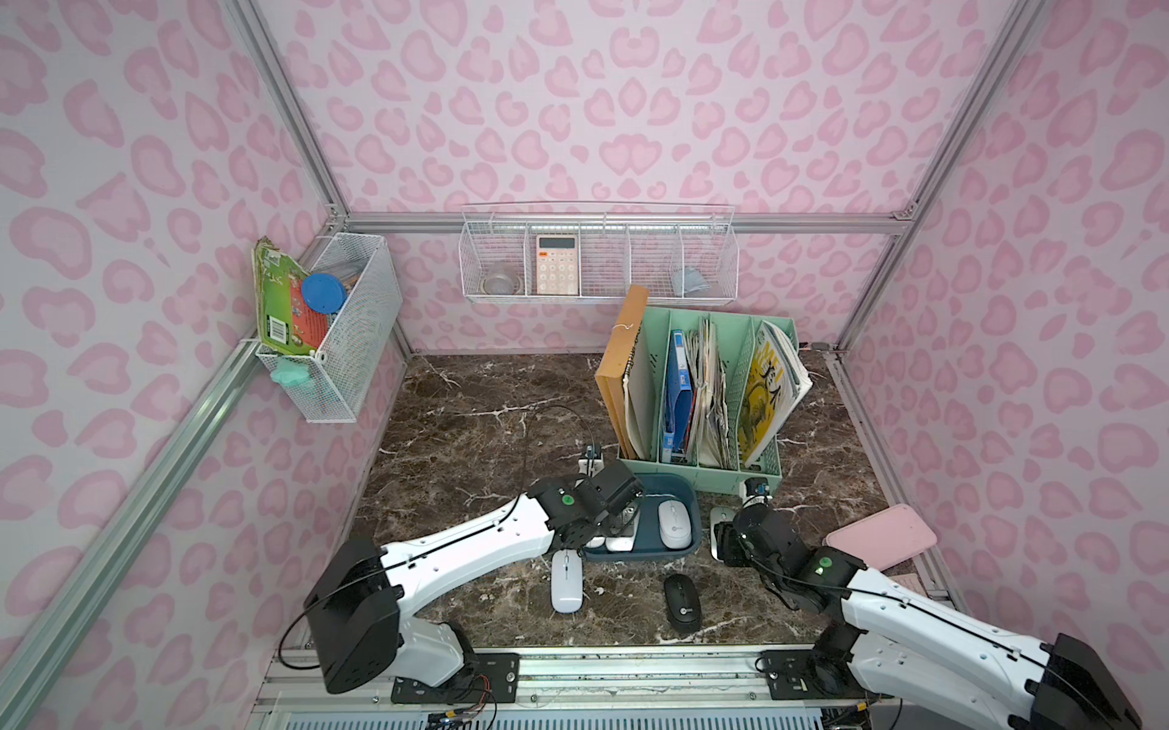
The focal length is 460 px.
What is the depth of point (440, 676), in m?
0.61
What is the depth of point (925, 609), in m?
0.51
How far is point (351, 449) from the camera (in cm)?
102.4
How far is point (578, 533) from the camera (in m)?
0.56
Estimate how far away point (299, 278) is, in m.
0.77
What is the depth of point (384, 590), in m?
0.45
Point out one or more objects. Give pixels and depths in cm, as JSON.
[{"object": "black computer mouse", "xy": [683, 607], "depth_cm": 79.4}, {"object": "blue round lid", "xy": [324, 294], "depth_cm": 76.1}, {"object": "green packaged card", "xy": [287, 323], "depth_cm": 70.5}, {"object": "mint green clip", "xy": [288, 372], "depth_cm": 64.2}, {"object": "grey small cup", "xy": [694, 281], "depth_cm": 102.2}, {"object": "stack of magazines", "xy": [713, 441], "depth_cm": 86.6}]
